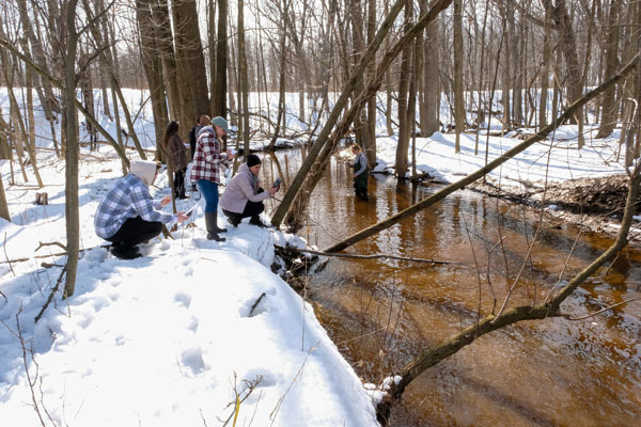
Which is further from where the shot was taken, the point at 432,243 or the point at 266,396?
the point at 432,243

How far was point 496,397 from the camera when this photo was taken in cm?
325

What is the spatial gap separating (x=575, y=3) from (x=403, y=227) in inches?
593

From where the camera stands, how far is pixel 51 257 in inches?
180

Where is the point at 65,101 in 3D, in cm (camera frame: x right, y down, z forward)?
(-180, -79, 269)

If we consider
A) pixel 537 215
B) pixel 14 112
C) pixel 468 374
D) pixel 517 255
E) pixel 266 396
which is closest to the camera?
pixel 266 396

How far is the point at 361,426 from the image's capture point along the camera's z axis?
2135 millimetres

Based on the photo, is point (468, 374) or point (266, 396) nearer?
point (266, 396)

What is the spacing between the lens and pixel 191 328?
278 centimetres

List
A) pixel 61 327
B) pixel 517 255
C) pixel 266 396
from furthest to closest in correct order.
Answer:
pixel 517 255 → pixel 61 327 → pixel 266 396

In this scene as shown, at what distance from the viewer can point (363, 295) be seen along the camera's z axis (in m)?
5.09

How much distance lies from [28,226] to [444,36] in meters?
23.8

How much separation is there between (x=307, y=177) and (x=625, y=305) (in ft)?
14.9

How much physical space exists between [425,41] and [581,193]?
23.8 feet

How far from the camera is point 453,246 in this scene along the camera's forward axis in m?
6.84

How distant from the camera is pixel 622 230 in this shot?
3205 mm

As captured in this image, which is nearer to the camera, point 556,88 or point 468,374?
point 468,374

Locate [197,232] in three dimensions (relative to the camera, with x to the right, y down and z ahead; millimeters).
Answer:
(-1744, 264, 5387)

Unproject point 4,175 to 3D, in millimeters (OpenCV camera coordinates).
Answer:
(-11000, -1322, 13281)

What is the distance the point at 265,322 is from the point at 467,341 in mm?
1652

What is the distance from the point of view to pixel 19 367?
7.31 feet

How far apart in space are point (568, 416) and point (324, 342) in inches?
81.9

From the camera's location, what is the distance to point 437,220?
27.7 feet
